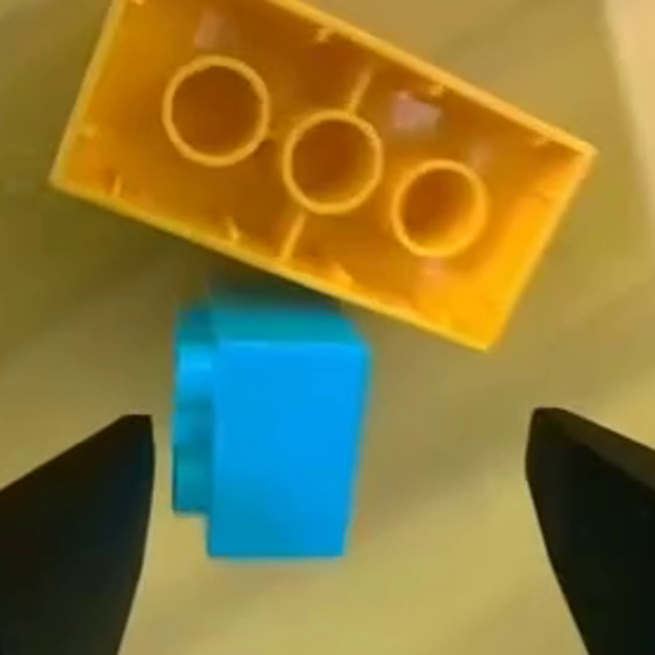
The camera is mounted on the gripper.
1. what length is the yellow block located at (269, 135)
62 mm
2. Work out how far the yellow block located at (269, 135) is from the camera's viewpoint.
97 mm
3. Need depth of the blue block located at (274, 352) from the camera.
95 mm
4. Hey, how wide's the yellow block located at (269, 135)?
31 mm
